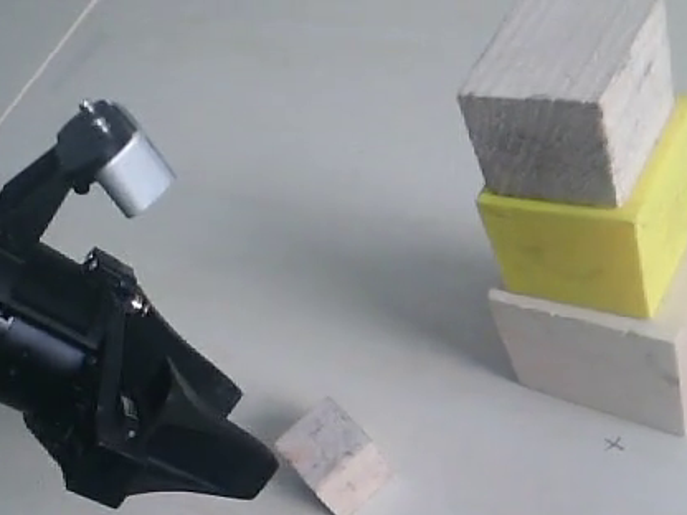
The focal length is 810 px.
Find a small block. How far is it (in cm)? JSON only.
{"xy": [327, 446], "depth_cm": 41.0}
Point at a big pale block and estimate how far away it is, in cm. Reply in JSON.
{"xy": [634, 370], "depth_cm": 34.7}
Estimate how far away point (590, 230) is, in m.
0.30
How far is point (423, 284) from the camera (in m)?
0.49
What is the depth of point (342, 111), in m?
0.61
